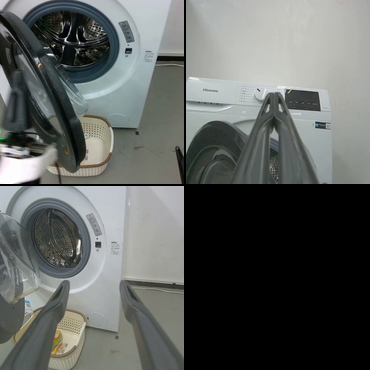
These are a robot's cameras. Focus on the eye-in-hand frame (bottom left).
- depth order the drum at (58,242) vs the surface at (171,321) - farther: drum at (58,242)
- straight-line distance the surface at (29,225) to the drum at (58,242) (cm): 35.6
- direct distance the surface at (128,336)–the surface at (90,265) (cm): 43.8
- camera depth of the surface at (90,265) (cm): 53.9
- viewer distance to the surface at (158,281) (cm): 101.4
